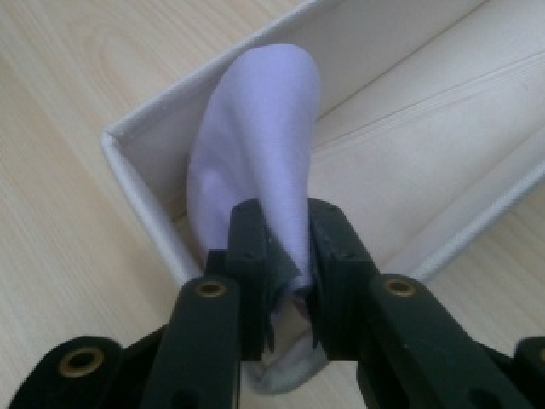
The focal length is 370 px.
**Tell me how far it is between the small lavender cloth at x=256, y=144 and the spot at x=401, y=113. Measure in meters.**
0.171 m

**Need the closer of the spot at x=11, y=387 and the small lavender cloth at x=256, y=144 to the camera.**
The small lavender cloth at x=256, y=144

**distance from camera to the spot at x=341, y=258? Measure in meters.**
0.075 m

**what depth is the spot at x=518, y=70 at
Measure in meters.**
0.251 m

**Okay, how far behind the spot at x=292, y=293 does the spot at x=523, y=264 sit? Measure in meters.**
0.130 m

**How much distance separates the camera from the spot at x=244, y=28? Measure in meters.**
0.265 m

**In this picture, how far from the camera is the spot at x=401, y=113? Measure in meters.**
0.239 m

